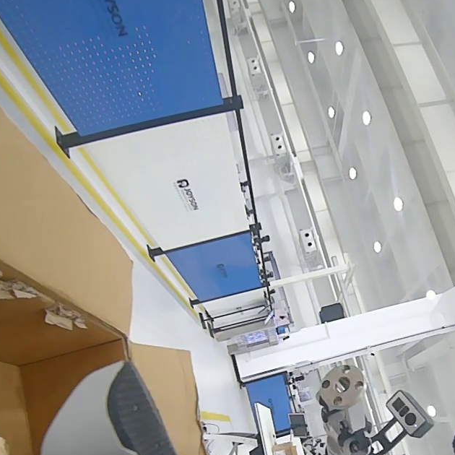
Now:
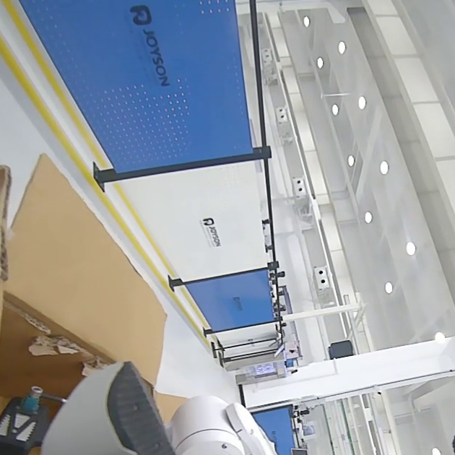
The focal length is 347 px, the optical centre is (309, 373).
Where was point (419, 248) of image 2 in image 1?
[406, 203]
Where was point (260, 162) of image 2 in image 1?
[232, 115]
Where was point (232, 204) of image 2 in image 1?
[206, 162]
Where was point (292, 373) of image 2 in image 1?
[284, 340]
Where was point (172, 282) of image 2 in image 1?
[151, 252]
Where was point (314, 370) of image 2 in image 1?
[306, 336]
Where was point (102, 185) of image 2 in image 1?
[67, 151]
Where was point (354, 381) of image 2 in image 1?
[347, 344]
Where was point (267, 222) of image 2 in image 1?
[246, 184]
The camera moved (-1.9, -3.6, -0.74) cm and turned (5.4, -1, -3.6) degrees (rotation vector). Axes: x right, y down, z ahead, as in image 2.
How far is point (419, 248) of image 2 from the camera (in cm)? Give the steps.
In image 1: (406, 203)
Lens distortion: small
Corrected for the turn = (406, 203) rotated by (-5.4, 1, 3.6) degrees = (418, 247)
Shift in x = 418 - 419 = -1 px, too small to triangulate
Estimated depth ~ 623.1 cm
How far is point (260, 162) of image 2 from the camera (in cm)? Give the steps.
In image 1: (232, 115)
Lens distortion: too large to triangulate
Estimated depth ~ 237.3 cm
